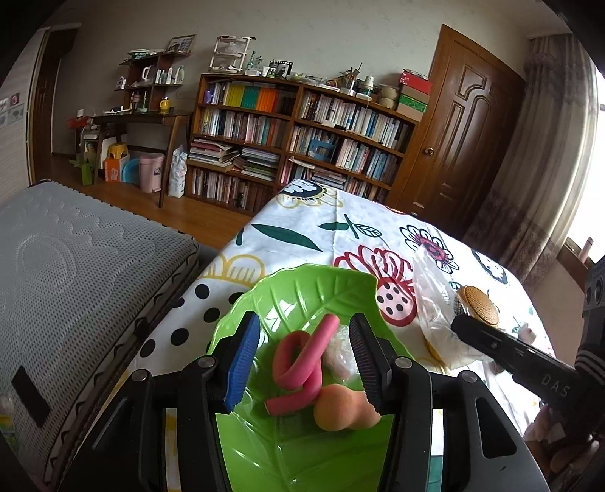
Depth to the spot at pixel (475, 242), please. (Unit: m) No need to be exact. 1.5
For this image, determine the depth of the brown door at (461, 125). (Unit: m) No need to be exact. 1.3
What's the depth of the bookshelf at (302, 133) in this frame in m? No need to be exact. 1.5
What's the distance from my viewpoint to the spot at pixel (436, 179) in m? No need to be exact. 1.6
How far back from the lens is the spot at pixel (196, 179) in m? No need to be exact. 1.8
The pink foam roller at (302, 359): more than 0.2 m from the lens or not? no
